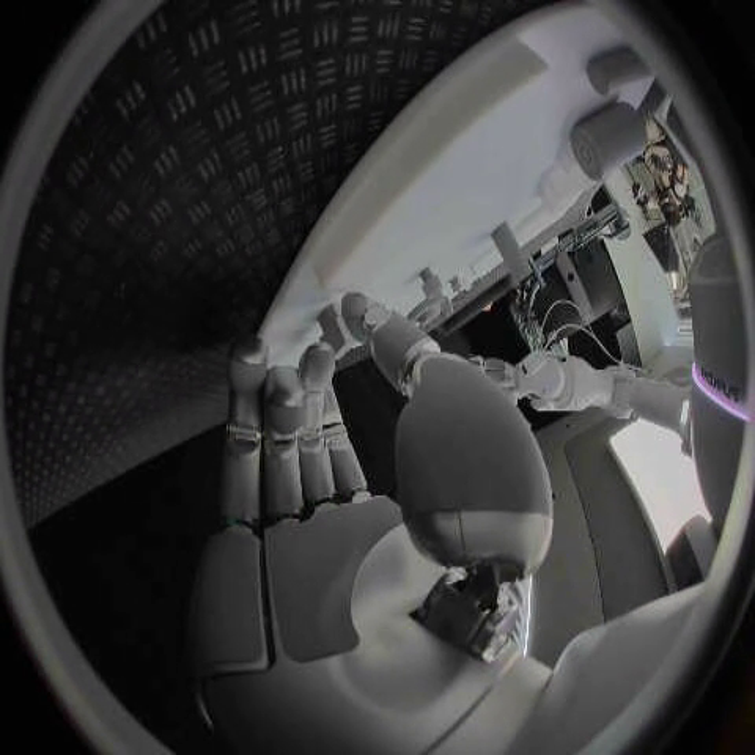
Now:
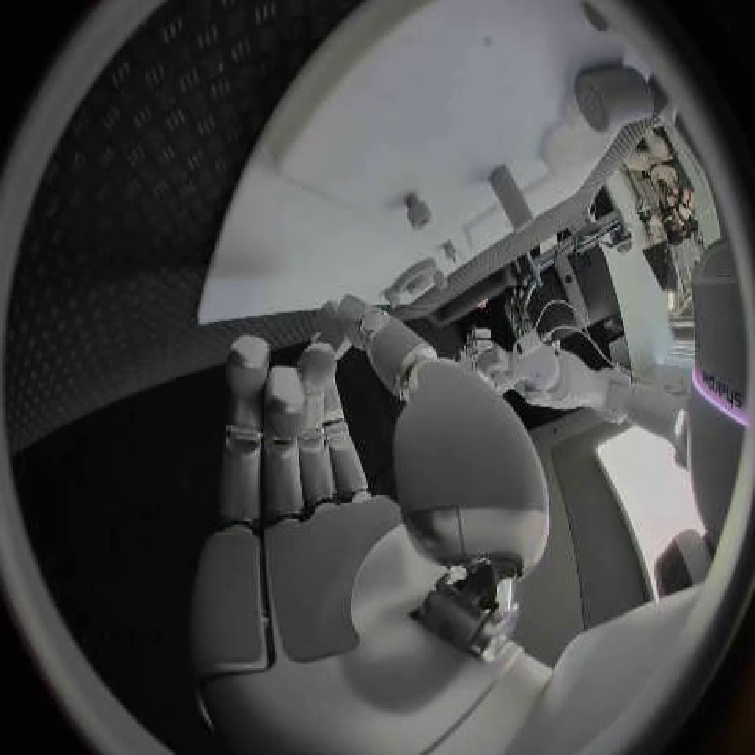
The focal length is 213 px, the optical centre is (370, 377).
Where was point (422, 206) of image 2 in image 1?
[435, 280]
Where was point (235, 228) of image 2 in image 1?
[279, 318]
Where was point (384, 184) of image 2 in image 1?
[404, 269]
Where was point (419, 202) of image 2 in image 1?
[432, 274]
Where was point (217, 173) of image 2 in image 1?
[264, 279]
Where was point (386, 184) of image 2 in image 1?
[406, 269]
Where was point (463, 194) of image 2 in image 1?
[468, 250]
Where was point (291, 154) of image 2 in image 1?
[336, 275]
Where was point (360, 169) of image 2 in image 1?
[387, 267]
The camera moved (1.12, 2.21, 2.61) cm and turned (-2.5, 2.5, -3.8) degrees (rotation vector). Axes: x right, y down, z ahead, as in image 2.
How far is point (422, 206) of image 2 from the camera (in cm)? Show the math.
Same point in image 1: (435, 280)
Lens distortion: too large to triangulate
Depth by eye ≈ 10.1 cm
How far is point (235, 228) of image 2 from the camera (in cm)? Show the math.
Same point in image 1: (279, 318)
Lens distortion: too large to triangulate
Depth by eye ≈ 7.8 cm
